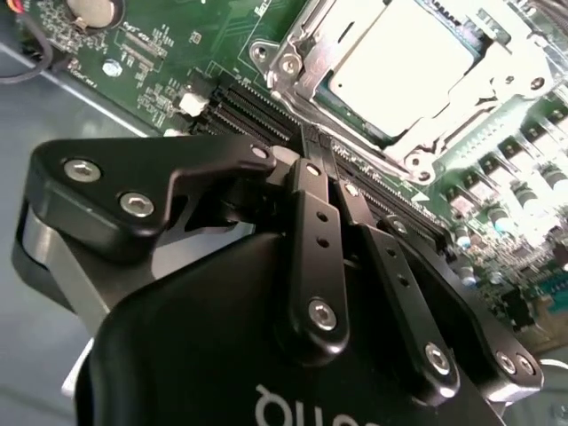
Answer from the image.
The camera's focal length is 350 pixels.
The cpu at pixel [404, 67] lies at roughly 13.4 cm from the camera.
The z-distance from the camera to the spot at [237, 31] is 14.3 cm.
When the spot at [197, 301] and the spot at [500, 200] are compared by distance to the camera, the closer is the spot at [197, 301].
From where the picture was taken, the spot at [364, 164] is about 17.2 cm away.
